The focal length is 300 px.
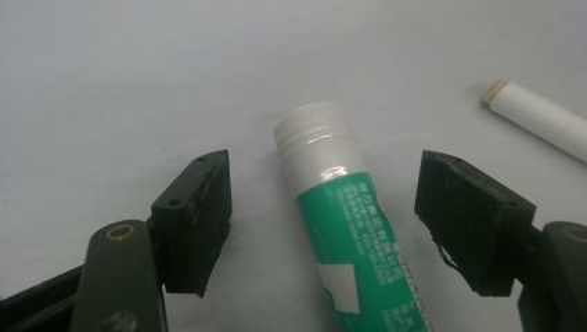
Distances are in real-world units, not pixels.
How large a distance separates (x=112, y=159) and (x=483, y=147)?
0.14 meters

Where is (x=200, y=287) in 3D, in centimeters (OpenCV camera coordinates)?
(-2.1, 2.7, 6.7)

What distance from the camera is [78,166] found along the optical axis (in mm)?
110

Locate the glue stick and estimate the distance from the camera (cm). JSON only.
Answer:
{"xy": [346, 228], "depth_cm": 8.1}

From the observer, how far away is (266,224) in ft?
0.34

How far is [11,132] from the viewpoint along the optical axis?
0.374ft

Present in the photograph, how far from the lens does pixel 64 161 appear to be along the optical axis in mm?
110

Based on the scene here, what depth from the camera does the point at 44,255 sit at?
0.10 m

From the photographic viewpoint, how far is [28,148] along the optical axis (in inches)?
4.40

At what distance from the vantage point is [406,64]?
0.436 feet

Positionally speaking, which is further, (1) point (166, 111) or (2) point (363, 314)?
(1) point (166, 111)

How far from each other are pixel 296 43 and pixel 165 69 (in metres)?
0.06

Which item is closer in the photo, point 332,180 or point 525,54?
point 332,180

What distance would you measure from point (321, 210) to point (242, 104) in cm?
6.1

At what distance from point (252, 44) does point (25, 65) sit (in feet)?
0.31

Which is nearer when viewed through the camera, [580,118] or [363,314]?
[363,314]

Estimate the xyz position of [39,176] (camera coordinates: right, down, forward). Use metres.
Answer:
(-0.092, 0.004, 0.108)

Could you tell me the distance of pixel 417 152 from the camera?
0.12 m
